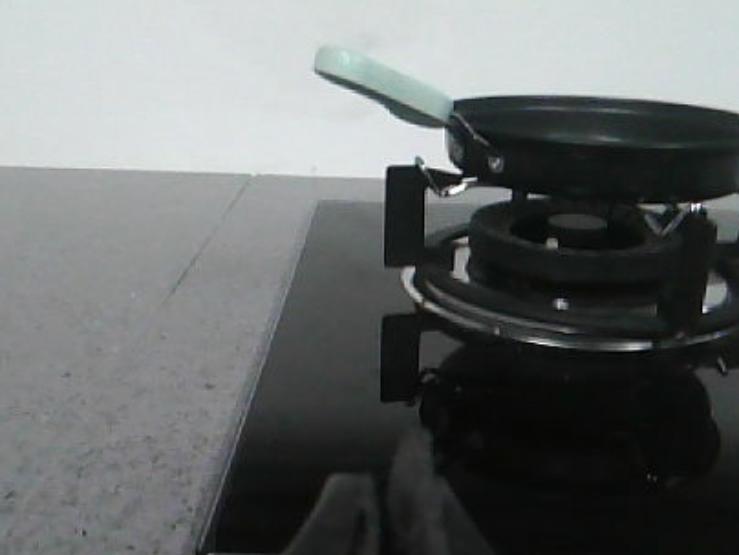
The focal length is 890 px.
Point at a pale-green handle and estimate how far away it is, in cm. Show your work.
Position in the image: (417, 101)
Endpoints: (317, 52), (448, 118)
Apparent size = sqrt((448 - 317)^2 + (118 - 52)^2) = 147 px
Physical size ≈ 6.2 cm
Distance from the camera = focal length * physical size / apparent size = 890 * 6.2 / 147 = 37.5 cm
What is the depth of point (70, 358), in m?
0.385
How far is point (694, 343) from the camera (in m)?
0.398
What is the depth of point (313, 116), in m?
0.708
